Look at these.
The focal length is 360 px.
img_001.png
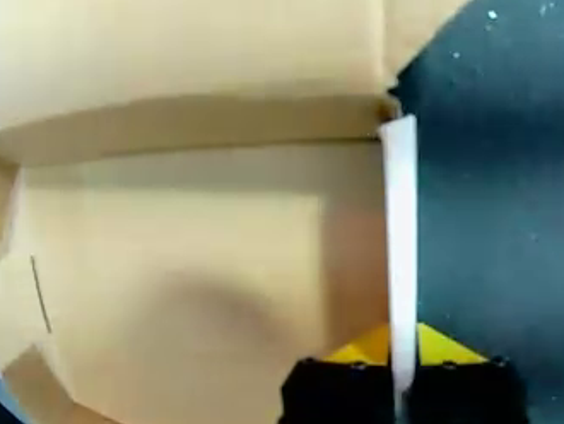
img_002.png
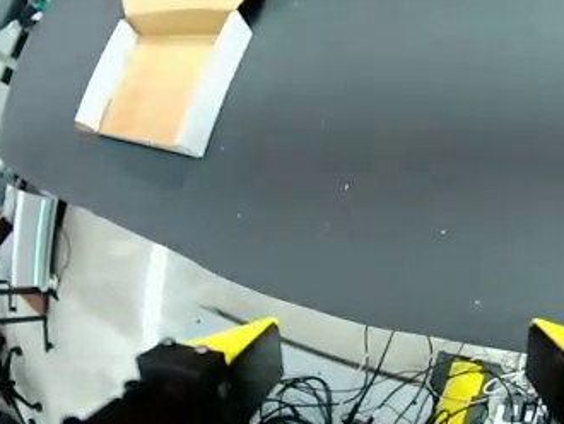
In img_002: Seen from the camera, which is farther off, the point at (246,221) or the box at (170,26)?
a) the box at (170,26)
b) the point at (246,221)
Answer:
a)
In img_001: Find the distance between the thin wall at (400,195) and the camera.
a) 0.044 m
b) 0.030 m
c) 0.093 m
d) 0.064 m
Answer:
d)
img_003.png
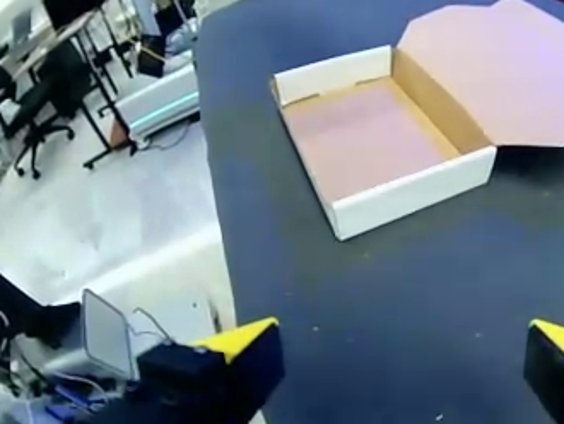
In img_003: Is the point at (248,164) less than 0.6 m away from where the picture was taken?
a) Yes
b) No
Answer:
a)
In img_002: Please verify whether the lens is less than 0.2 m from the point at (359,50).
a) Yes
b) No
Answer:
b)
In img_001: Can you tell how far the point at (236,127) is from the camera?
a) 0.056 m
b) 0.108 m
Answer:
b)
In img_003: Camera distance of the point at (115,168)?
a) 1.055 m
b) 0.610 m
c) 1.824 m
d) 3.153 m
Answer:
c)
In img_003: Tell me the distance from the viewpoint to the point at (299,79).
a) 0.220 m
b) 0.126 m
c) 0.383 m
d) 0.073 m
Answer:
c)
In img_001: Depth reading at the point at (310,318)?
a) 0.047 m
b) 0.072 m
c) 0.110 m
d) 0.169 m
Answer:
c)
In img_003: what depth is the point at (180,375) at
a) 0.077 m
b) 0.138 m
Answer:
a)
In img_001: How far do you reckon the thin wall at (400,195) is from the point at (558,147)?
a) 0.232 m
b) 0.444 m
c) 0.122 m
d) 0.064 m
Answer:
d)
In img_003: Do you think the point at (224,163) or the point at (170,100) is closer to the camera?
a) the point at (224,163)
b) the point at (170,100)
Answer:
a)
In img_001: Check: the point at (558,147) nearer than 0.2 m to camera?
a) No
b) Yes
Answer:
b)
